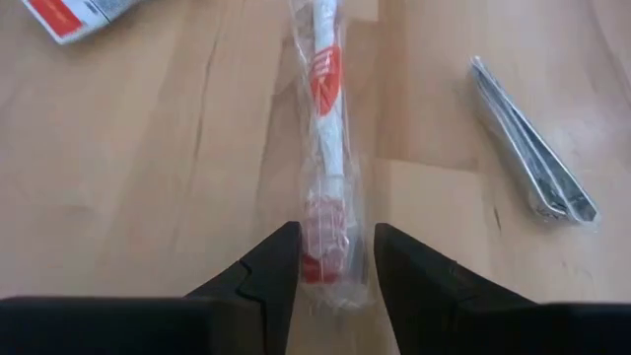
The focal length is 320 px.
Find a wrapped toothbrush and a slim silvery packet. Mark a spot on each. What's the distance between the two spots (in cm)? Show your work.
Wrapped toothbrush: pixel (325, 148), depth ≈ 12.0 cm
Slim silvery packet: pixel (533, 169), depth ≈ 12.6 cm
Gap in the image plane ≈ 8.4 cm
Depth gap = 12.6 - 12.0 = 0.6 cm
Straight-line distance = sqrt(gap in the image plane^2 + depth gap^2) = sqrt(8.4^2 + 0.6^2) = 8.4 cm
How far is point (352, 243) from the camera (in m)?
0.108
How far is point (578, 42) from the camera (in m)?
0.181
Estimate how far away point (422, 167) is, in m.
0.134
